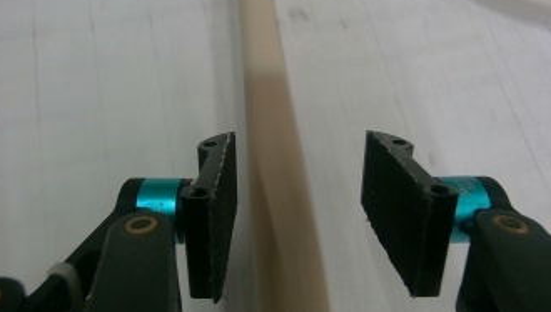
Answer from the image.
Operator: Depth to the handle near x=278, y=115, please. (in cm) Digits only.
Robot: 14.5
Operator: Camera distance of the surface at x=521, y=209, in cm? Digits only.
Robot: 14.6
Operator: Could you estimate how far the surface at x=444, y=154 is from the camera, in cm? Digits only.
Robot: 14.9
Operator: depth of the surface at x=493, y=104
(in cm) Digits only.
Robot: 15.8
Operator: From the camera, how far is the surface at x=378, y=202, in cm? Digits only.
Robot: 8.8
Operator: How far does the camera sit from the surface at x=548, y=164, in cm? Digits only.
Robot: 15.3
